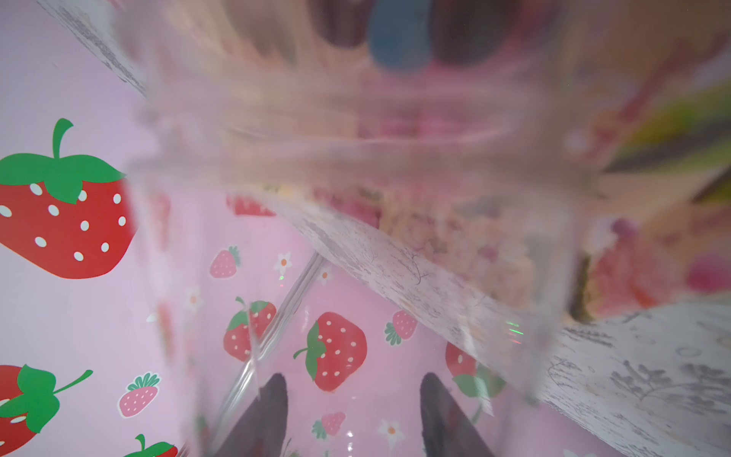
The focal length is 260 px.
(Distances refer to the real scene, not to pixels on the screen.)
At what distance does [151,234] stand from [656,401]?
2.067 feet

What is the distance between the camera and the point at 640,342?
0.108 metres

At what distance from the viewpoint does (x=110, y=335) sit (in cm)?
46.1

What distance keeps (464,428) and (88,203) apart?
1.778ft

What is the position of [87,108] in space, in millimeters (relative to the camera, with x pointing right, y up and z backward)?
(-369, 166, -350)

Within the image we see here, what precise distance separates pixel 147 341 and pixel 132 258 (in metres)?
0.175

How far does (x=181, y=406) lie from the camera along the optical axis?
461 millimetres

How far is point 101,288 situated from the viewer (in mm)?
429

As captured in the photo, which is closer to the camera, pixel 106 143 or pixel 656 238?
pixel 656 238

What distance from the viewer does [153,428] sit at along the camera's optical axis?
1.892 feet

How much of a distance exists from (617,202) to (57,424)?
0.766 metres

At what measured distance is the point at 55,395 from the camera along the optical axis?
42.8 cm

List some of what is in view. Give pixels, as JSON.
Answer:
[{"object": "clear jar", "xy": [359, 273]}]

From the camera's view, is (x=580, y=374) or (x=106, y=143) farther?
(x=106, y=143)

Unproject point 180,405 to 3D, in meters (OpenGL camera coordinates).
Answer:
(-0.325, -0.290, -0.470)

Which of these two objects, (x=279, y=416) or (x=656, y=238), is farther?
(x=279, y=416)

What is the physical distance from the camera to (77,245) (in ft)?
1.275

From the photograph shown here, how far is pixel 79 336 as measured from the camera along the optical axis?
42.9 centimetres
